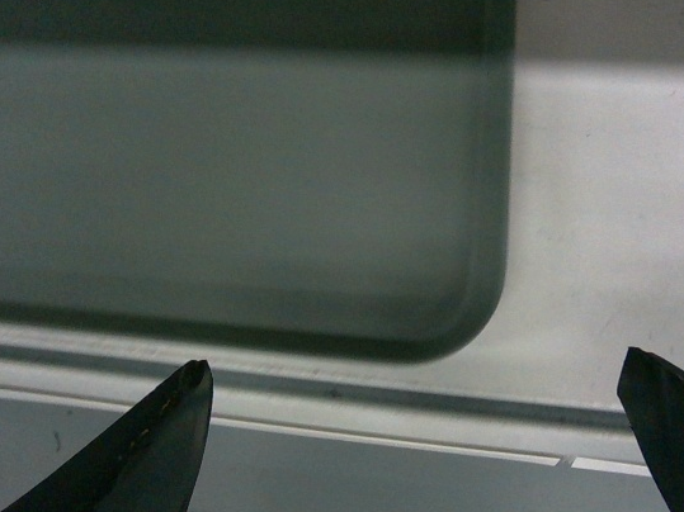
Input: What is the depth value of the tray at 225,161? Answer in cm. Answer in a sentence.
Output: The tray at 225,161 has a depth from the camera of 20.4 centimetres.
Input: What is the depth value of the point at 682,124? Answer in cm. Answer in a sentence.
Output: The point at 682,124 has a depth from the camera of 18.7 centimetres.
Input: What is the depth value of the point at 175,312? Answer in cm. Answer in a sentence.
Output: The point at 175,312 has a depth from the camera of 18.7 centimetres.
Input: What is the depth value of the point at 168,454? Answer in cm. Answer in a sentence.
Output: The point at 168,454 has a depth from the camera of 8.4 centimetres.
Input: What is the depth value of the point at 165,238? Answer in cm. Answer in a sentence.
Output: The point at 165,238 has a depth from the camera of 19.7 centimetres.
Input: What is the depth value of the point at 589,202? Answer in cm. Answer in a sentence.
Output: The point at 589,202 has a depth from the camera of 18.1 centimetres.
